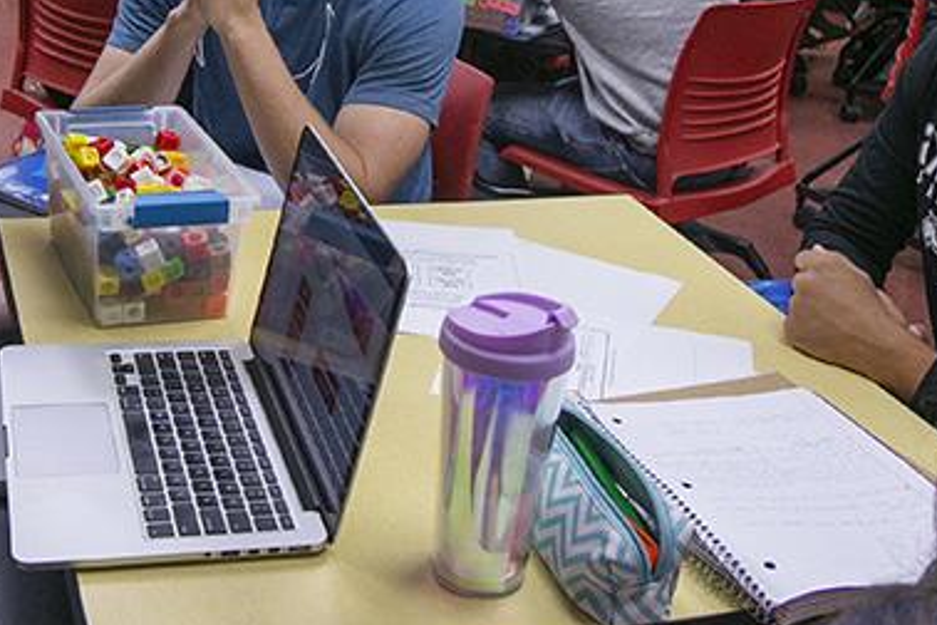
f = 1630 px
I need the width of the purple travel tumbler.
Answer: Something like 0.07 m.
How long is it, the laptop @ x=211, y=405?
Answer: It measures roughly 0.36 m.
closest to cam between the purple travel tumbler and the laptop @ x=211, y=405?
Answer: The purple travel tumbler is closer to the camera.
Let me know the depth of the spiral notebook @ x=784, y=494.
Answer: Close to 1.23 m.
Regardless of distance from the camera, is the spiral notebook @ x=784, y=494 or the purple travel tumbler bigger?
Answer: That would be the spiral notebook.
